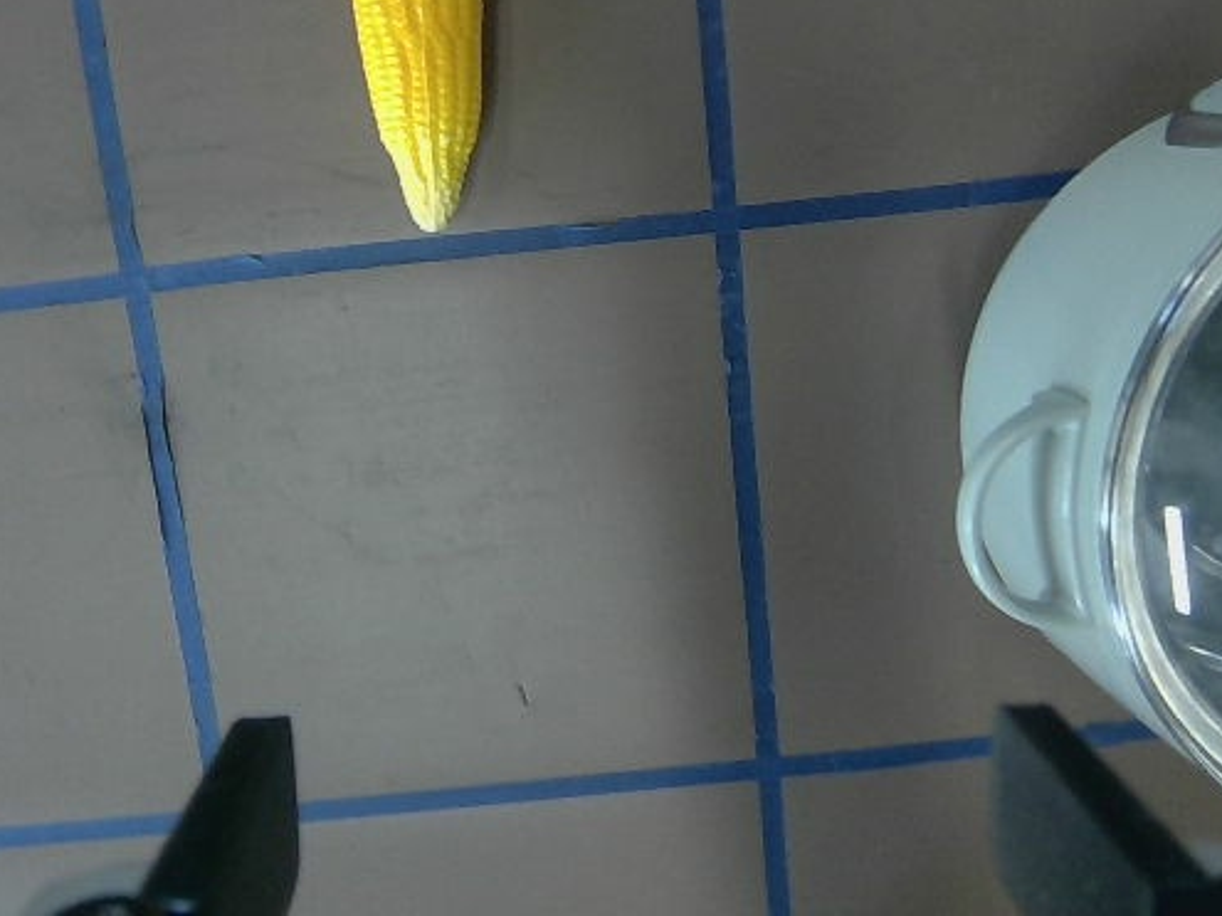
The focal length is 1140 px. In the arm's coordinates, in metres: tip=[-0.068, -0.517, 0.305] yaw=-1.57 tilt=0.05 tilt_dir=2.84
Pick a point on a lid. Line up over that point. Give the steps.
Lid: at (1220, 453)
Where the gripper would land: (587, 351)
Gap right in the picture ≈ 0.237 m
Gap up in the picture ≈ -0.033 m
Picture right, in the arm's axes = (cos(yaw), sin(yaw)) = (cos(-1.57), sin(-1.57)) = (0.001, -1.000)
Picture up, in the arm's axes = (-sin(yaw), cos(yaw)) = (1.000, 0.001)
Move = gap right × picture right + gap up × picture up = 0.237 × (0.001, -1.000) + (-0.033) × (1.000, 0.001) = (-0.033, -0.237) m
New position = tip + move = (-0.068, -0.517) + (-0.033, -0.237) = (-0.101, -0.754) m
Distance to move = √((-0.033)² + (-0.237)²) = 0.239 m
Lined up before moving (within 0.02 m)? 0.239 ≥ 0.02, so no
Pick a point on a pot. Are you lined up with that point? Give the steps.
Pot: at (1144, 398)
Where the gripper would land: (587, 351)
Gap right in the picture ≈ 0.156 m
Gap up in the picture ≈ 0.010 m (as if seen from straight overhead; perspective puts the point's pixel below the landing spot)
Picture right, in the arm's axes = (cos(yaw), sin(yaw)) = (cos(-1.57), sin(-1.57)) = (0.001, -1.000)
Picture up, in the arm's axes = (-sin(yaw), cos(yaw)) = (1.000, 0.001)
Move = gap right × picture right + gap up × picture up = 0.156 × (0.001, -1.000) + 0.010 × (1.000, 0.001) = (0.010, -0.156) m
New position = tip + move = (-0.068, -0.517) + (0.010, -0.156) = (-0.058, -0.673) m
Distance to move = √(0.010² + (-0.156)²) = 0.156 m
Lined up (within 0.02 m)? 0.156 ≥ 0.02, so no
